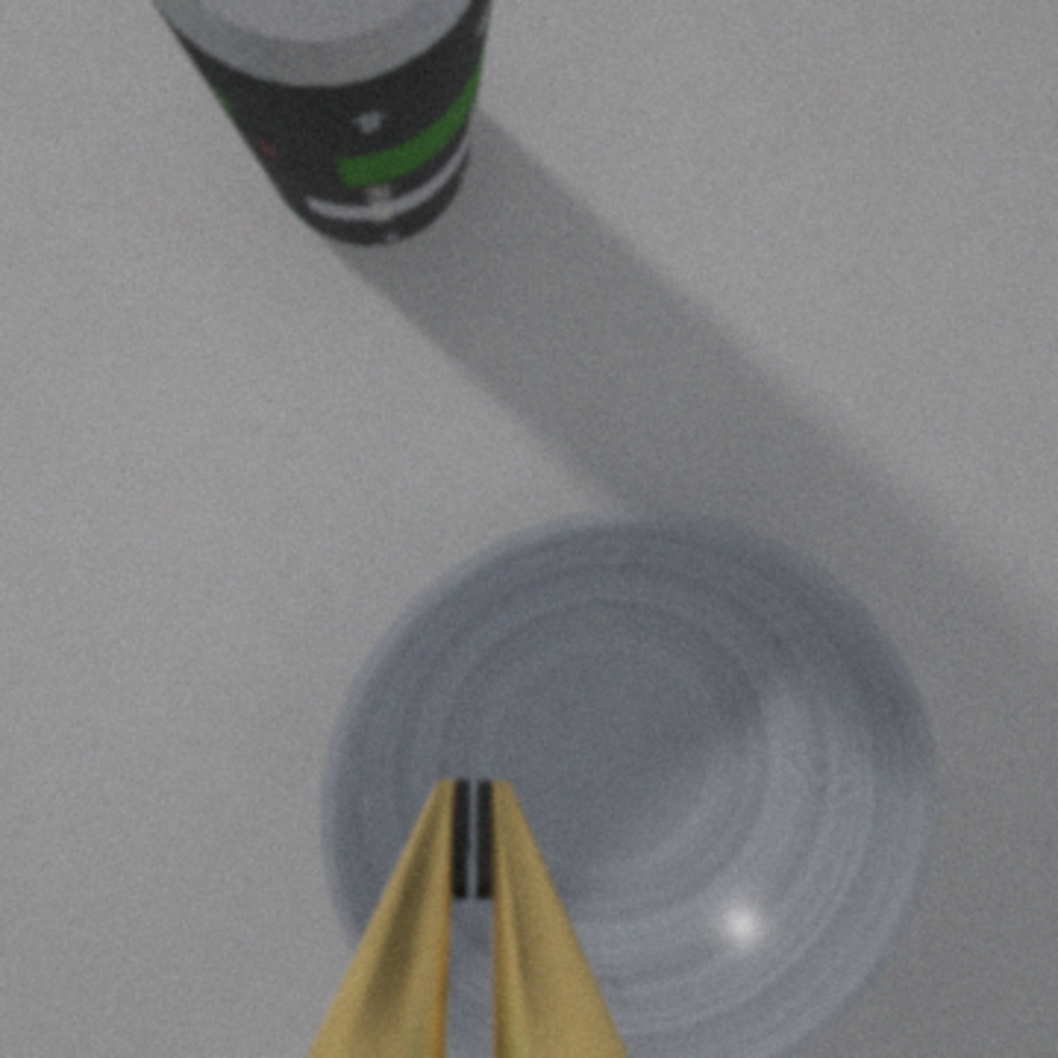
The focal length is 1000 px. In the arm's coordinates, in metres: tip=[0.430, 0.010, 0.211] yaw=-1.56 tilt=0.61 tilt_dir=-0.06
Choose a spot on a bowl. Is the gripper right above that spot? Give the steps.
Bowl: at (653, 774)
Where the gripper would land if lowered straight down: (453, 622)
Gap right in the image ≈ 0.056 m
Gap up in the image ≈ -0.048 m
Image right, in the arm's axes = (cos(yaw), sin(yaw)) = (cos(-1.56), sin(-1.56)) = (0.011, -1.000)
Image up, in the arm's axes = (-sin(yaw), cos(yaw)) = (1.000, 0.011)
Move = gap right × image right + gap up × image up = 0.056 × (0.011, -1.000) + (-0.048) × (1.000, 0.011) = (-0.047, -0.057) m
Goal = tip + move = (0.430, 0.010) + (-0.047, -0.057) = (0.383, -0.047) m
Distance to move = √((-0.047)² + (-0.057)²) = 0.074 m
Lined up (within 0.02 m)? 0.074 ≥ 0.02, so no
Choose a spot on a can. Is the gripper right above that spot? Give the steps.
Can: at (345, 101)
Where the gripper would land if lowered straight down: (453, 622)
Gap right in the image ≈ -0.019 m
Gap up in the image ≈ 0.095 m
Image right, in the arm's axes = (cos(yaw), sin(yaw)) = (cos(-1.56), sin(-1.56)) = (0.011, -1.000)
Image up, in the arm's axes = (-sin(yaw), cos(yaw)) = (1.000, 0.011)
Move = gap right × image right + gap up × image up = -0.019 × (0.011, -1.000) + 0.095 × (1.000, 0.011) = (0.095, 0.020) m
Goal = tip + move = (0.430, 0.010) + (0.095, 0.020) = (0.525, 0.030) m
Distance to move = √(0.095² + 0.020²) = 0.097 m
Lined up (within 0.02 m)? 0.097 ≥ 0.02, so no
